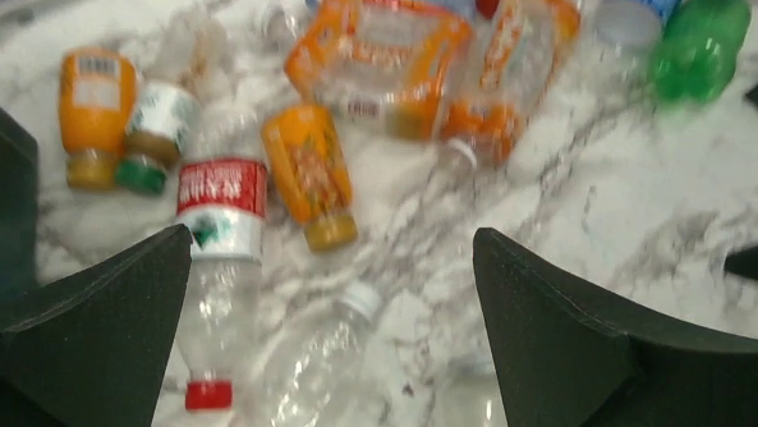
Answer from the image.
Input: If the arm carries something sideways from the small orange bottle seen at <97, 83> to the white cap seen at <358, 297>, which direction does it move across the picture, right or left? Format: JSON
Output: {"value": "right"}
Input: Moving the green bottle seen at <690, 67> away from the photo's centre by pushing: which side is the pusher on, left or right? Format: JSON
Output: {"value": "left"}
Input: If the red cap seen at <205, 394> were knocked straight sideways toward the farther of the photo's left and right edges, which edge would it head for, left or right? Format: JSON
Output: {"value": "right"}
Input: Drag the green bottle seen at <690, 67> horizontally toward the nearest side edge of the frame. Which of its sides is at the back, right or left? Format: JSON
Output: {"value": "left"}
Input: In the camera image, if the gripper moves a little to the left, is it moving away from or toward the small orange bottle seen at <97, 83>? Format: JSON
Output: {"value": "toward"}
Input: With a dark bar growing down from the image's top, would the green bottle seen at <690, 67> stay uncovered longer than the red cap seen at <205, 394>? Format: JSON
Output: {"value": "no"}
